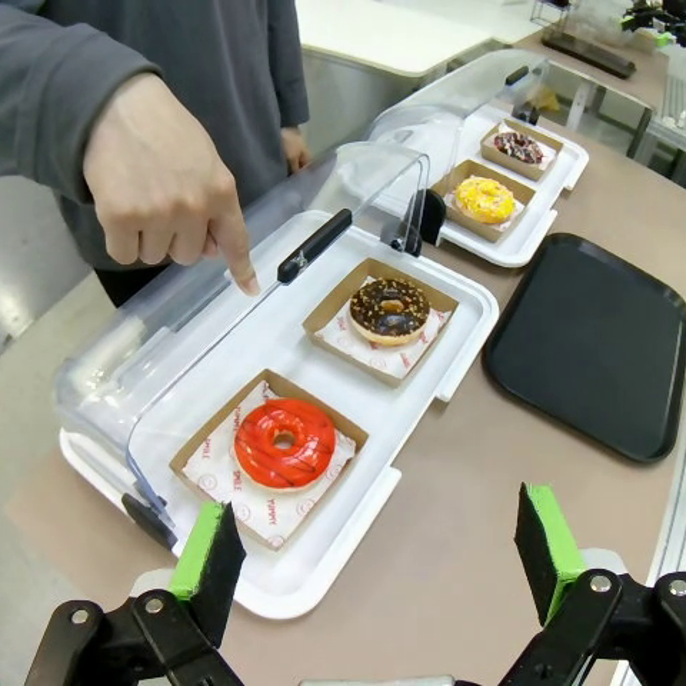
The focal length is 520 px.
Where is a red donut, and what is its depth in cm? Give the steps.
Location: (286, 439)
Endpoints: (235, 443), (335, 443)
Size in pixels = 335 - 235 = 100 px
Physical size ~ 9.3 cm
Depth = focal length * physical size / size in pixels = 520 * 9.3 / 100 = 48.4 cm
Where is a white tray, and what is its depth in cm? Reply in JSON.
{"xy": [286, 582], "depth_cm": 41.9}
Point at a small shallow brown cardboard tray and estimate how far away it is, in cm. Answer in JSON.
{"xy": [369, 267], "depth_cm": 63.8}
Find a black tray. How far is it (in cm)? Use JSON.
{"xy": [588, 343], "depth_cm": 62.5}
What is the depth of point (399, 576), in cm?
43.5
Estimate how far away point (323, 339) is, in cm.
57.9
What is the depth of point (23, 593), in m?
1.107
